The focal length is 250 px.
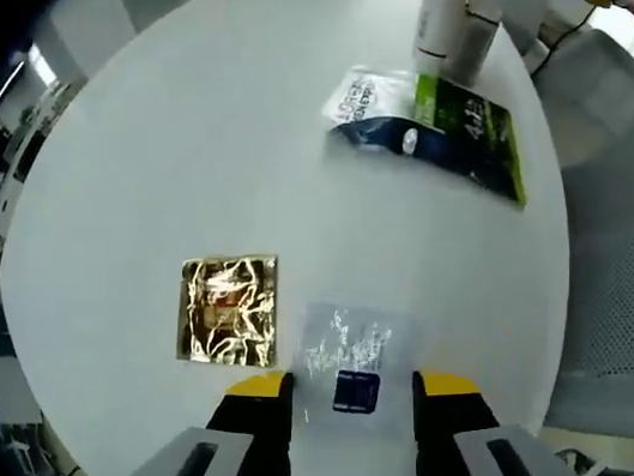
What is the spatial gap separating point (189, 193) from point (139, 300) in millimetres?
85

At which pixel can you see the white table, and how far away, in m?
[176, 126], 0.202 m

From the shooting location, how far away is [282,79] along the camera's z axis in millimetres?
204

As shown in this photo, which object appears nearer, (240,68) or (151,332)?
(151,332)

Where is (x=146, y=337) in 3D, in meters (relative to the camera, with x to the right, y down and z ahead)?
(-0.120, 0.063, 0.136)

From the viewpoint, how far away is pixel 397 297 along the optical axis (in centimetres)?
12.8

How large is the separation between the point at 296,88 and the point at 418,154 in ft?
0.403

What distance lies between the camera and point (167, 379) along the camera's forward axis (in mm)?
125

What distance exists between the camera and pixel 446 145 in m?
0.154

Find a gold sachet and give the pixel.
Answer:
(228, 309)

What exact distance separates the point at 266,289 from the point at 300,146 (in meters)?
0.098

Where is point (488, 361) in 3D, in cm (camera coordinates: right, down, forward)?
(9.7, 6.9, 10.8)

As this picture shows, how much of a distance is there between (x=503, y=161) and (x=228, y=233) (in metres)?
0.203

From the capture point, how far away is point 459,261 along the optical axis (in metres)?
0.130

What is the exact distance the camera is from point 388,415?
0.107 m

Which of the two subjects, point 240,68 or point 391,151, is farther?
point 240,68

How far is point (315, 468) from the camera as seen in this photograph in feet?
0.325

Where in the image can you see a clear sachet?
(350, 351)

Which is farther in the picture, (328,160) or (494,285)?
(328,160)

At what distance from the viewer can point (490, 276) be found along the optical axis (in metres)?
0.125
